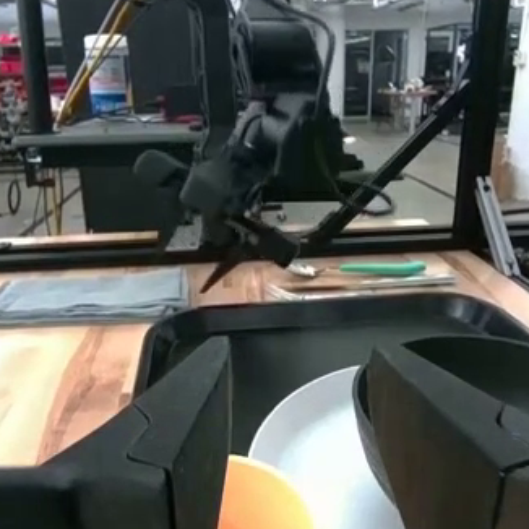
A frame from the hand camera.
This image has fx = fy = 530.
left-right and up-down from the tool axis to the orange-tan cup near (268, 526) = 0.4 cm to the left and 11.6 cm down
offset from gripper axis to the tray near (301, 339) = 3.7 cm to the right and 19.6 cm down
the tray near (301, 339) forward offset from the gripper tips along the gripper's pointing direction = 38.5 cm
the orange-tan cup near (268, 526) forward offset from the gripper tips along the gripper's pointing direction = 6.9 cm
